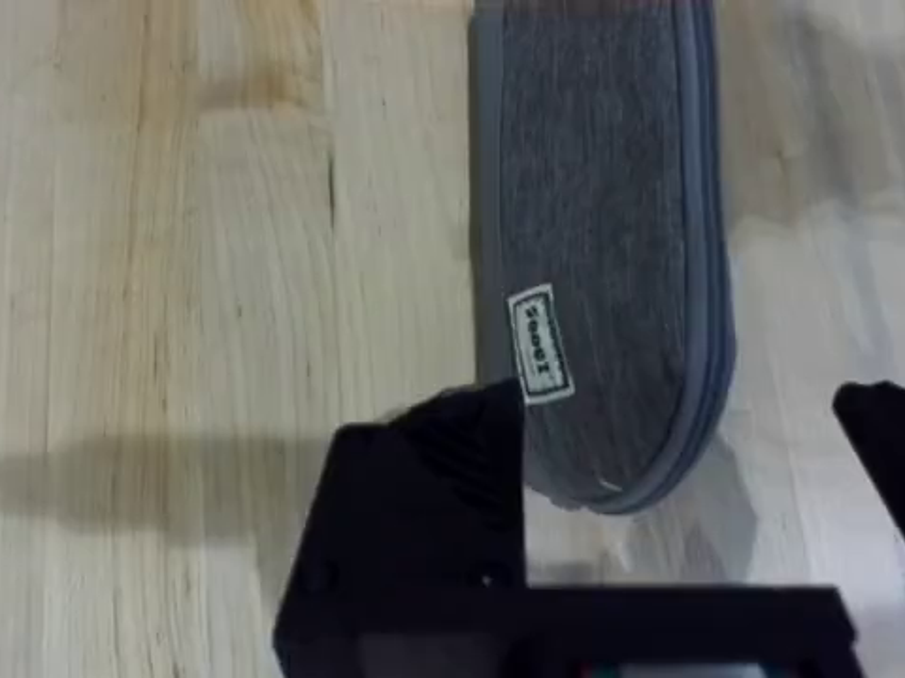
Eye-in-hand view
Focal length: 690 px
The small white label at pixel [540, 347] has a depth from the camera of 0.225 m.
